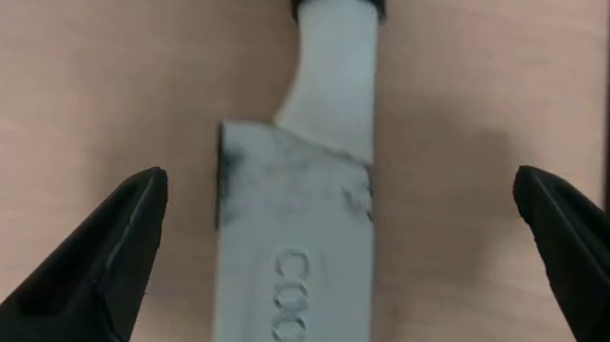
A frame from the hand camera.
The picture puts the spot at pixel 235,10 at a depth of 16.5 cm.
In this image, the depth of the spot at pixel 40,4 is roughly 16.0 cm.
The spot at pixel 9,115 lies at roughly 15.4 cm from the camera.
Between the spot at pixel 113,242 and the spot at pixel 225,263, the one lying at greater depth is the spot at pixel 225,263.
The spot at pixel 23,50 lies at roughly 15.8 cm from the camera.
The spot at pixel 527,103 lies at roughly 16.8 cm from the camera.
The spot at pixel 23,50 and the spot at pixel 527,103 sit about 17.5 cm from each other.
